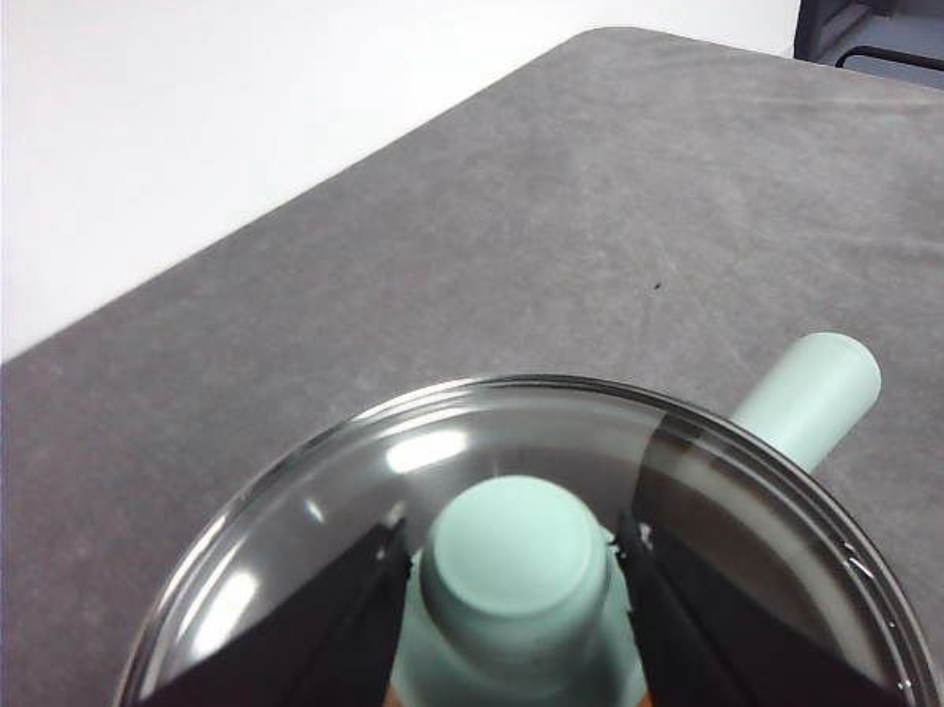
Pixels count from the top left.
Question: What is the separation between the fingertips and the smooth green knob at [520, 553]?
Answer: Approximately 0.8 cm.

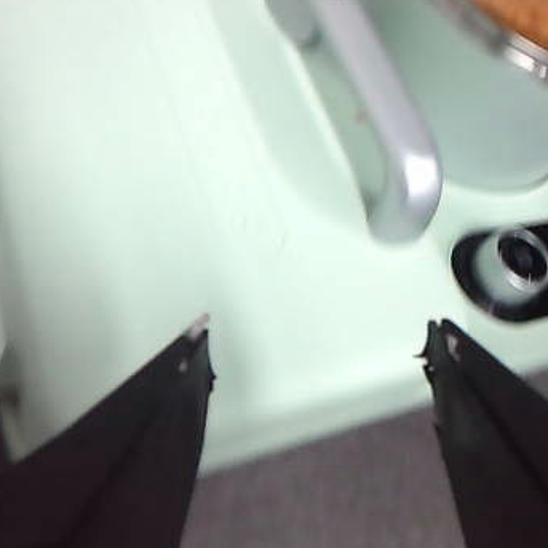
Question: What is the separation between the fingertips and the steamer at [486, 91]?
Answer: Approximately 22.6 cm.

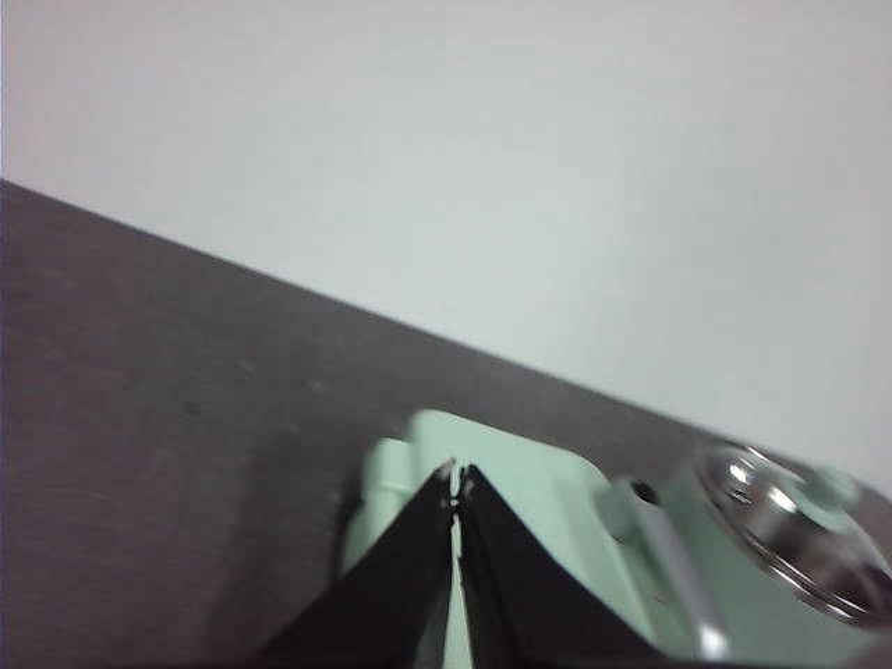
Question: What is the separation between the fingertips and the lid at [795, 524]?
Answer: Approximately 39.3 cm.

